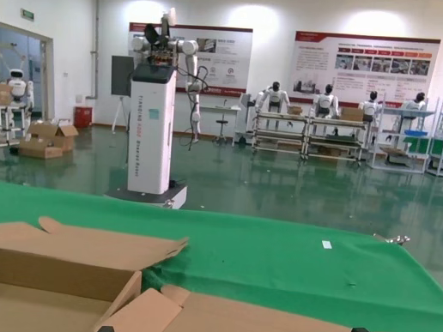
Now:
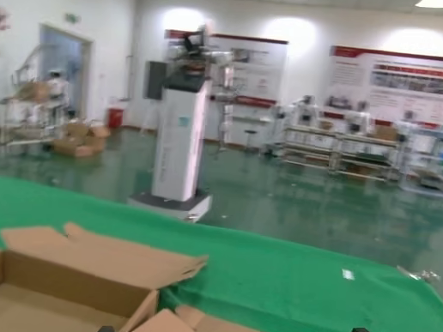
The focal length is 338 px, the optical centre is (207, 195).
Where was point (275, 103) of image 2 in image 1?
[244, 91]
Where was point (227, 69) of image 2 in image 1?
[195, 58]
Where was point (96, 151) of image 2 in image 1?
[66, 151]
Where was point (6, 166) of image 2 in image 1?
out of view
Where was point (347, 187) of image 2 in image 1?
[319, 169]
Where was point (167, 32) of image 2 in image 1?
[131, 25]
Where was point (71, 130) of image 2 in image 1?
[39, 131]
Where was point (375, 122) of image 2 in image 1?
[342, 104]
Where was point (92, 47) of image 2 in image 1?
[52, 44]
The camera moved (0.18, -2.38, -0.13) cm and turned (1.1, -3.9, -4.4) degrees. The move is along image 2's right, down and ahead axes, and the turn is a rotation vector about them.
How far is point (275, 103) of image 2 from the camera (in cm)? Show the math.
Match in image 1: (244, 91)
Lens distortion: small
Without the rotation = (244, 91) rotated by (-1.1, 3.9, 4.4) degrees = (275, 101)
Parallax in y = 101 - 103 = -2 px, too small to triangulate
Depth by eye ≈ 625.9 cm
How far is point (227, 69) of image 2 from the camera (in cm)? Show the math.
Match in image 1: (195, 58)
Lens distortion: small
Without the rotation = (195, 58) rotated by (-1.1, 3.9, 4.4) degrees = (228, 66)
Parallax in y = 66 - 69 = -3 px, too small to triangulate
Depth by eye ≈ 269.7 cm
